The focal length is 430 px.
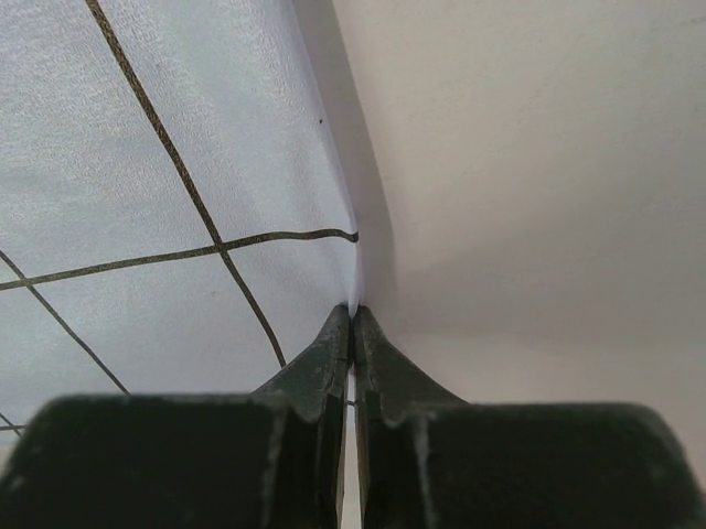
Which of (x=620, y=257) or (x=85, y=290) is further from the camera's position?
(x=85, y=290)

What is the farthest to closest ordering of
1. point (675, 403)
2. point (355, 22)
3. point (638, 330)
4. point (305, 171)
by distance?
1. point (675, 403)
2. point (638, 330)
3. point (305, 171)
4. point (355, 22)

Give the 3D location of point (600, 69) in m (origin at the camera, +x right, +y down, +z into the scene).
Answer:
(0.055, -0.044, 0.096)

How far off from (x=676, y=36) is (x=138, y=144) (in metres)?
0.132

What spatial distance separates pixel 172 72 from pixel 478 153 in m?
0.079

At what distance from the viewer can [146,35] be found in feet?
0.329

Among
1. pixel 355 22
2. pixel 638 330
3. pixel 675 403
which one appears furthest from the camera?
pixel 675 403

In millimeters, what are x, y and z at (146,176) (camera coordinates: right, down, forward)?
(-60, -25, 123)

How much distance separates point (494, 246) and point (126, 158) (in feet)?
0.355

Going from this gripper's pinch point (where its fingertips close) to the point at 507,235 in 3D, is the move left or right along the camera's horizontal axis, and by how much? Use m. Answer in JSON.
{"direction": "right", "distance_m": 0.046}

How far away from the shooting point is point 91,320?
0.163m

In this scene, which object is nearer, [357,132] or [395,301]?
[357,132]

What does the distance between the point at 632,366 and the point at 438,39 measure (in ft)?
0.431

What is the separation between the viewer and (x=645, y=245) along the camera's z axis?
0.400 ft

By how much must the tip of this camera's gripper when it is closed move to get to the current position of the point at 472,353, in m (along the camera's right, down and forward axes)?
(0.044, 0.015, 0.006)

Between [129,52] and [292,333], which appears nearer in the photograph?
[129,52]

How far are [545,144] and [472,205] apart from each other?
2.4cm

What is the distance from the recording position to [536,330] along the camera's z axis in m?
0.146

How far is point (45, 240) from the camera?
0.462ft

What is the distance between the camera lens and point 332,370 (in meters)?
0.090

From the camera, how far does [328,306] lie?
0.147 m

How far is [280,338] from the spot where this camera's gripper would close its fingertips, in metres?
0.030

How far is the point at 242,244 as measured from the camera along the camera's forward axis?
134 mm

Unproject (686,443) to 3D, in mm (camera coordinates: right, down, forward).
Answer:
(136, 74, 176)

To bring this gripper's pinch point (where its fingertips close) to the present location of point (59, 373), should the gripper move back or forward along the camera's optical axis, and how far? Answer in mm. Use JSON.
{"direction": "forward", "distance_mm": 37}

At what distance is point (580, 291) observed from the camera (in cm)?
13.4

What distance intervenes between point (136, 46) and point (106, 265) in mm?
75
